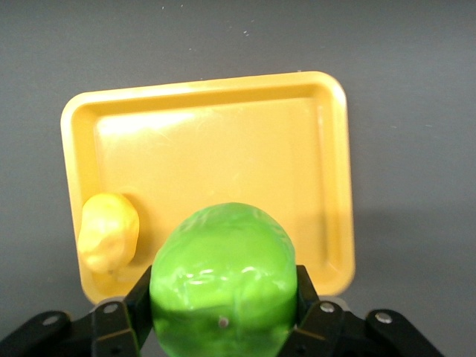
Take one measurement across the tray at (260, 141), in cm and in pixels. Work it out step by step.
Real span ≈ 32.9 cm
Edges: (70, 196), (350, 181)
Span in pixels = sqrt((350 - 70)^2 + (196 - 181)^2) = 280 px
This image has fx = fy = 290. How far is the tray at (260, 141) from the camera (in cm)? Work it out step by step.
Distance from the camera = focal length * real span / span in pixels = 290 * 32.9 / 280 = 34.1 cm
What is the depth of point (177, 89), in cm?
32.9
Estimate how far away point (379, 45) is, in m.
0.345
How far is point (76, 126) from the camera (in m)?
0.340
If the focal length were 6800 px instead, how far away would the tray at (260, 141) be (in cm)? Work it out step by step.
Distance from the camera = focal length * real span / span in pixels = 6800 * 32.9 / 280 = 799.0 cm
